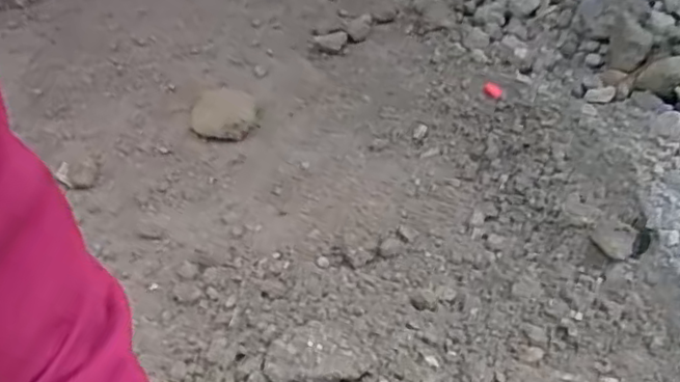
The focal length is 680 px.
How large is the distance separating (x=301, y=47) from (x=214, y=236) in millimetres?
852

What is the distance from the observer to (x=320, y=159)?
5.215ft

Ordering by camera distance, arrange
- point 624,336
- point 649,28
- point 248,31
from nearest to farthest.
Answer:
point 624,336 → point 649,28 → point 248,31

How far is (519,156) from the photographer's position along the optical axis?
143.9 centimetres

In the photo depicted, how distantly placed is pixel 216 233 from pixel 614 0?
1.101 m

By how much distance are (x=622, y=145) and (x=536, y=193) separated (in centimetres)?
19.6

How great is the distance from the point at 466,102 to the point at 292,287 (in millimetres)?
703

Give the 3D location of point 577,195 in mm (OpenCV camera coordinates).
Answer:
(456, 9, 1289)

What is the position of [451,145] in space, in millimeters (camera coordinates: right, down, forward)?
(256, -104, 1559)

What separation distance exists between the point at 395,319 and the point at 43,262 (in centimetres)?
87.5

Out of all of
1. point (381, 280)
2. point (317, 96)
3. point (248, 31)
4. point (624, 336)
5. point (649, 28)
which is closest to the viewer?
point (624, 336)

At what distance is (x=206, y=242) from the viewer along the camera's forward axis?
138.8 cm

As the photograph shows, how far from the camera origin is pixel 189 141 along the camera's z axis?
171.9 cm

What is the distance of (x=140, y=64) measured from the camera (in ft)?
6.761

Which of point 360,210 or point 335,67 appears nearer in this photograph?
point 360,210

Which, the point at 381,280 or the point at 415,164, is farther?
the point at 415,164

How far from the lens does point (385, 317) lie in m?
1.081

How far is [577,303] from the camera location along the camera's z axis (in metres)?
1.102

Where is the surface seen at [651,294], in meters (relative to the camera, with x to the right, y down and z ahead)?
(0.489, 0.162, 1.051)

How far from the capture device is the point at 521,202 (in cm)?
134.7

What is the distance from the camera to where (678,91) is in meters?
1.390

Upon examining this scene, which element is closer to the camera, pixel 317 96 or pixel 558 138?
pixel 558 138

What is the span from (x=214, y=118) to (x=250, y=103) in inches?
4.02
